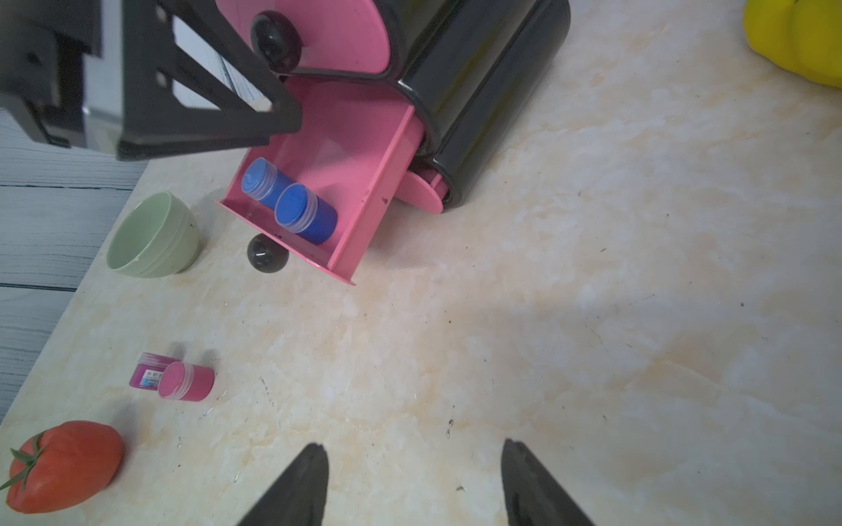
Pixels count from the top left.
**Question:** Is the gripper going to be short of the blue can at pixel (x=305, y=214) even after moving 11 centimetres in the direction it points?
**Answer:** yes

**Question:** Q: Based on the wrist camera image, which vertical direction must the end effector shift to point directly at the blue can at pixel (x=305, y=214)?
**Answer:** up

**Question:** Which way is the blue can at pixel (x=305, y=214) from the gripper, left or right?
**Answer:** left

